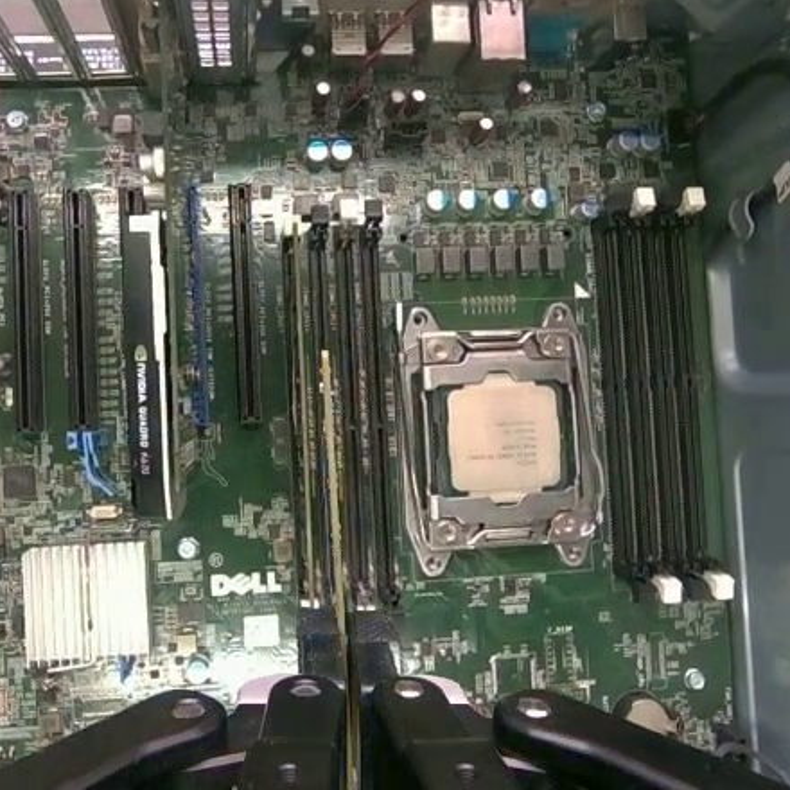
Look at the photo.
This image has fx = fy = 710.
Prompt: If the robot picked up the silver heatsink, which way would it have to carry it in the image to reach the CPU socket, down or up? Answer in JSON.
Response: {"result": "up"}

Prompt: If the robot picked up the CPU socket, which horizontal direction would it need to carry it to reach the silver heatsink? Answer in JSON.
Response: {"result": "left"}

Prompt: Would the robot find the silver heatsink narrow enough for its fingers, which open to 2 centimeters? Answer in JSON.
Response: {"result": false}

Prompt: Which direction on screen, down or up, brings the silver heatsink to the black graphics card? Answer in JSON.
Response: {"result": "up"}

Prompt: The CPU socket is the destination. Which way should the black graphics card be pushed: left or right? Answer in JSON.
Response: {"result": "right"}

